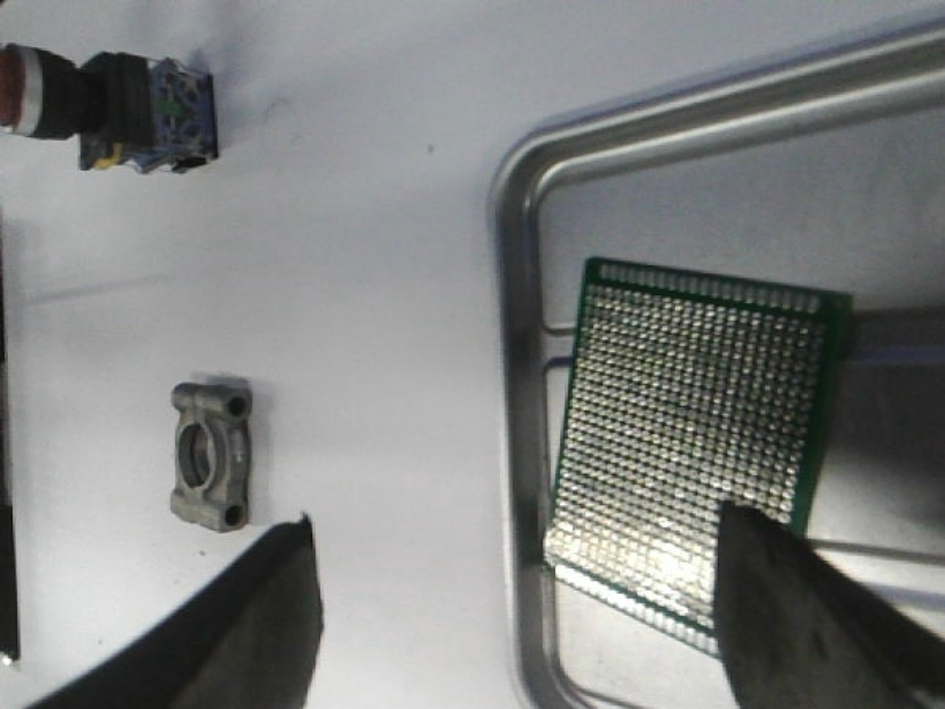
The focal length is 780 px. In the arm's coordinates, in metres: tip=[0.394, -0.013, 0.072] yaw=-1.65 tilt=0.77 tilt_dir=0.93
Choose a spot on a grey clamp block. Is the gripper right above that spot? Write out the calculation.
Grey clamp block: at (212, 433)
Spot straight below the gripper: (711, 511)
Error right in the picture ≈ -0.191 m
Error up in the picture ≈ 0.011 m
Picture right, in the arm's axes = (cos(yaw), sin(yaw)) = (cos(-1.65), sin(-1.65)) = (-0.079, -0.997)
Picture up, in the arm's axes = (-sin(yaw), cos(yaw)) = (0.997, -0.079)
Move = error right * picture right + error up * picture up = -0.191 * (-0.079, -0.997) + 0.011 * (0.997, -0.079) = (0.026, 0.190) m
Goal = tip + move = (0.394, -0.013) + (0.026, 0.190) = (0.420, 0.177) m
Distance to move = sqrt(0.026^2 + 0.190^2) = 0.192 m
Lined up (within 0.02 m)? 0.192 >= 0.02, so no
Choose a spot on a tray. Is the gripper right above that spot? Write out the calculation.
Tray: at (846, 169)
Spot straight below the gripper: (711, 511)
Error right in the picture ≈ 0.030 m
Error up in the picture ≈ 0.067 m
Picture right, in the arm's axes = (cos(yaw), sin(yaw)) = (cos(-1.65), sin(-1.65)) = (-0.079, -0.997)
Picture up, in the arm's axes = (-sin(yaw), cos(yaw)) = (0.997, -0.079)
Move = error right * picture right + error up * picture up = 0.030 * (-0.079, -0.997) + 0.067 * (0.997, -0.079) = (0.064, -0.035) m
Goal = tip + move = (0.394, -0.013) + (0.064, -0.035) = (0.458, -0.048) m
Distance to move = sqrt(0.064^2 + (-0.035)^2) = 0.073 m
Lined up (within 0.02 m)? 0.073 >= 0.02, so no
